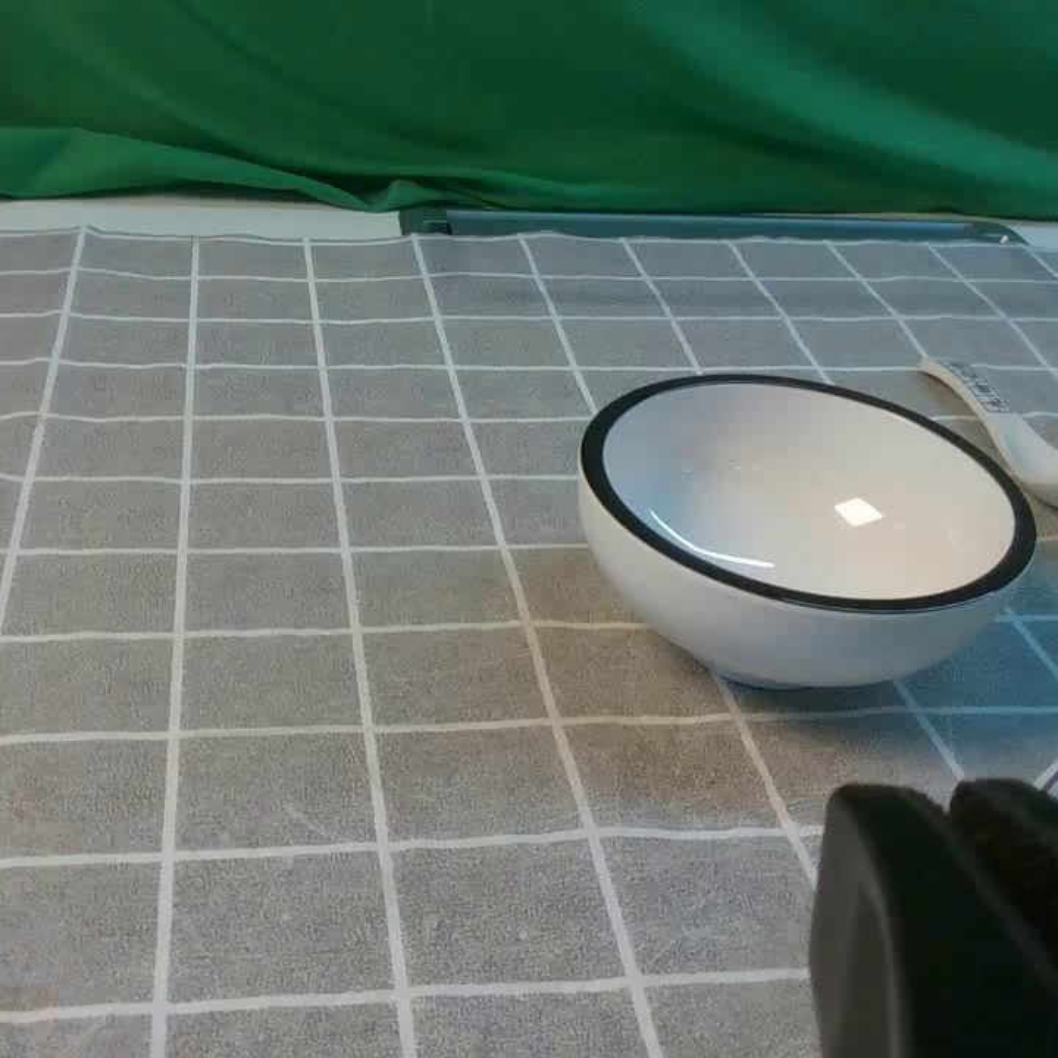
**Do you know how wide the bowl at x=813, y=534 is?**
about 0.11 metres

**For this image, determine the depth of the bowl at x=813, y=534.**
about 0.37 metres

